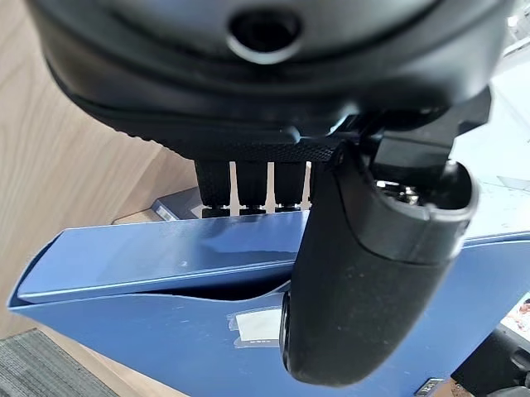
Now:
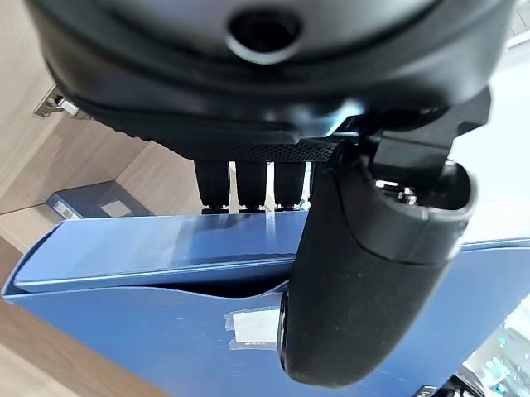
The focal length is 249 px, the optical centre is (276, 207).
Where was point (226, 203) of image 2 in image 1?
on the gripper
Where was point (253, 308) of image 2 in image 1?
moved
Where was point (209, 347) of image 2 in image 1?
hidden
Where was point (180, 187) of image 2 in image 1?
hidden
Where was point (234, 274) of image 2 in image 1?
moved
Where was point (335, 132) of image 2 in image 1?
on the gripper
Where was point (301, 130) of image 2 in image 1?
on the gripper
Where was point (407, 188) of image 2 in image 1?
on the gripper
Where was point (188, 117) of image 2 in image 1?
on the gripper
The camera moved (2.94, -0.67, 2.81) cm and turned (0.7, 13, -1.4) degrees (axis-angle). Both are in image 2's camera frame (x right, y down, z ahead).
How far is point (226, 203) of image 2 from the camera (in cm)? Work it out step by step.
Same point in image 1: it moves with the camera, so can't triangulate
Depth by eye ~ 15.2 cm
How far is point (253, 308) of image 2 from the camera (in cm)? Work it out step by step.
Same point in image 1: it moved, so can't triangulate
Depth by eye ~ 11.4 cm
